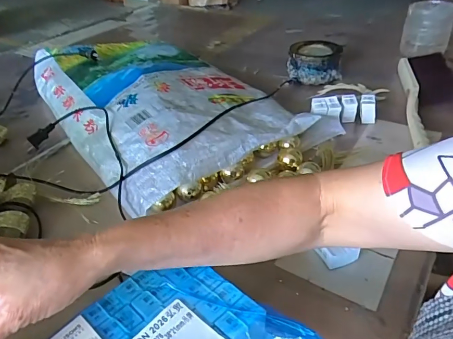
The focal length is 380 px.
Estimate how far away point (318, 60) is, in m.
0.838
